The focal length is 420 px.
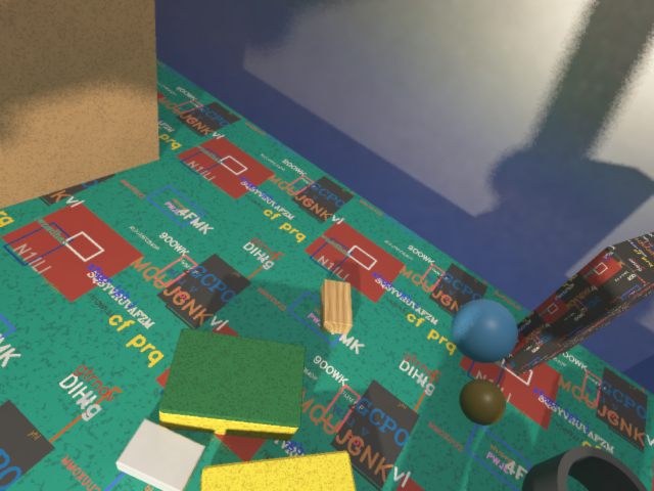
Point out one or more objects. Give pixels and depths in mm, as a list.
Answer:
- sponge (234,386): 323 mm
- ball (482,402): 376 mm
- block (335,307): 422 mm

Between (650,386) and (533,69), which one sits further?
(650,386)

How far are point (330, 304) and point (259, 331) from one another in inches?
2.96

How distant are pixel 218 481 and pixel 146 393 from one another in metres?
0.10

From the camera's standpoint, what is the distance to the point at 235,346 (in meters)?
0.34

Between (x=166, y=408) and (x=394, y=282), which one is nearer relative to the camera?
(x=166, y=408)

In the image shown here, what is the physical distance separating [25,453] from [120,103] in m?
0.32

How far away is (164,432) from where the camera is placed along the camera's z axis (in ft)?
1.01

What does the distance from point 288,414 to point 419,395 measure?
146 millimetres

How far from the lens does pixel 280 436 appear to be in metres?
0.33

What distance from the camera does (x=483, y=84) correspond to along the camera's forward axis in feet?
2.10

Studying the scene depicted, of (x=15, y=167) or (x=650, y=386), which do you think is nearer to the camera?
(x=15, y=167)

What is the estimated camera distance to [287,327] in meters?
0.41

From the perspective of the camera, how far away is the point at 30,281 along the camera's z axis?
375mm

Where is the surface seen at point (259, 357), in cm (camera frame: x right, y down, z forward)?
(-5.5, 9.1, 34.4)

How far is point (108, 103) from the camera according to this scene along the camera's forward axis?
1.391 feet

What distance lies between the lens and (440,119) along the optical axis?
27.80 inches

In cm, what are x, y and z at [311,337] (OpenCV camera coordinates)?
(-1.6, 9.0, 41.5)
